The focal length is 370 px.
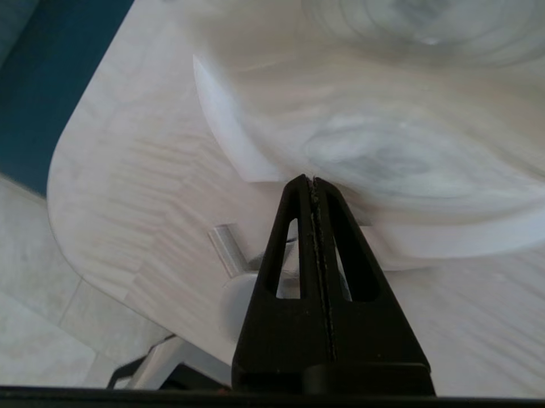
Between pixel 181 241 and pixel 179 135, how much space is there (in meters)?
0.127

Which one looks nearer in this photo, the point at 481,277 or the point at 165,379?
the point at 481,277

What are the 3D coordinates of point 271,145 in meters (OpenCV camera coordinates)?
(-0.001, -0.023, 0.145)

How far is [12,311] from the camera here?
53.06 inches

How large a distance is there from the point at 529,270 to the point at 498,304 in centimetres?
4.3

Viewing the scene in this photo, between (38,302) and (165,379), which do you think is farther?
(38,302)

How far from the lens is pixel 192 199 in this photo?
1.372ft

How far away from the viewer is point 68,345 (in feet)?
4.155

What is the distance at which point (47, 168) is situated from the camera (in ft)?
2.695

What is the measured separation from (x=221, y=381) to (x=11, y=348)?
3.087ft

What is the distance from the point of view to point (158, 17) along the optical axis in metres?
0.476

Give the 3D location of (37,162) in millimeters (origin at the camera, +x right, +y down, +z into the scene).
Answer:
(-537, -95, 833)

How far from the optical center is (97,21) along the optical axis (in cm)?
87.5

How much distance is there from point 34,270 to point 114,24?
98.2 centimetres

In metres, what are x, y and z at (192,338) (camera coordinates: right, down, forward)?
(-0.086, 0.144, 0.388)

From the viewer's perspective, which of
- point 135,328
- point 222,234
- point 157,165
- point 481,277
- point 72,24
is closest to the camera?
point 481,277

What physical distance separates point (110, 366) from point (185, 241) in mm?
1048

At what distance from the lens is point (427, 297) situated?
13.74 inches

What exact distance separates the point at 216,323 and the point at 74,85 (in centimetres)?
73.5

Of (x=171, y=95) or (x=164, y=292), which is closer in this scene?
(x=164, y=292)

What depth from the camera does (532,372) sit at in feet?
1.048

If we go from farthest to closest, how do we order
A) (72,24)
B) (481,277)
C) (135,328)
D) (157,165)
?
(135,328) → (72,24) → (157,165) → (481,277)

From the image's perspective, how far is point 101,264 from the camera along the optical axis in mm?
428
